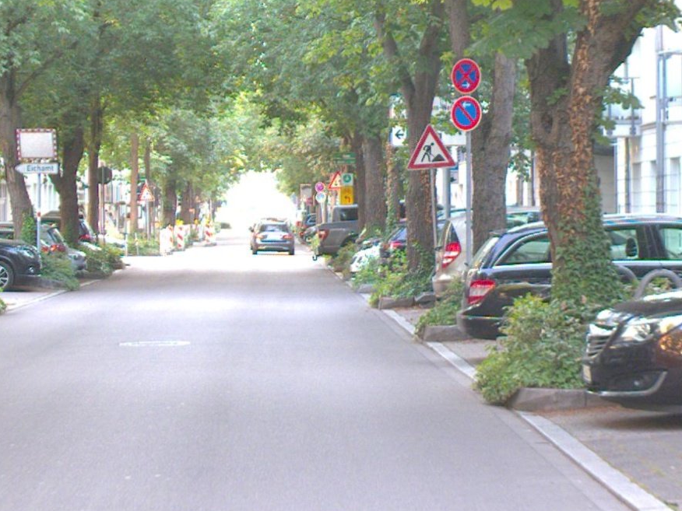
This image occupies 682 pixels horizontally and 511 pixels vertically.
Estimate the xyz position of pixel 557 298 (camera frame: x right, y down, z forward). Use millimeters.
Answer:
(1760, 344, 21805)

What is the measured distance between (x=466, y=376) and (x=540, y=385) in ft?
14.9

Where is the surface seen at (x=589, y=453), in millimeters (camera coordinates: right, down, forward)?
(1593, 1262, 17135)

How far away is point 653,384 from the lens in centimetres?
1823

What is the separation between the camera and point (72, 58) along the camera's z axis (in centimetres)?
6140

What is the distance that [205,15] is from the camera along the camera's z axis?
67239mm

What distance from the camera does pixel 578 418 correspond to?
19692 mm

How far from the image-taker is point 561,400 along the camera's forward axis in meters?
20.5

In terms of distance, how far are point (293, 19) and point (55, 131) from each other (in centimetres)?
677

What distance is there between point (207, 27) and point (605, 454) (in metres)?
44.9

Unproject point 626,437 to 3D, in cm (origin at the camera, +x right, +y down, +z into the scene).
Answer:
(193, 122, 1813)

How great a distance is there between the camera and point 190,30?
61.0 meters

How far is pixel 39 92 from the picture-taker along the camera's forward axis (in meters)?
61.7

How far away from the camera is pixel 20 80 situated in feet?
201

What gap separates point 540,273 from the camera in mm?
27166

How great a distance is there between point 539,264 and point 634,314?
856cm
